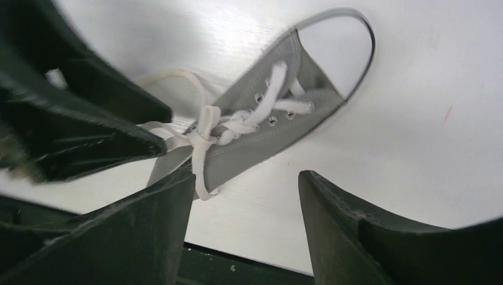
The axial distance from the jaws to the white rubber toe cap @ 336,38 is 11.4 cm.
Moving straight along its axis, the tool tip reaches the level of the shoe @ 301,82 after 9.2 cm.
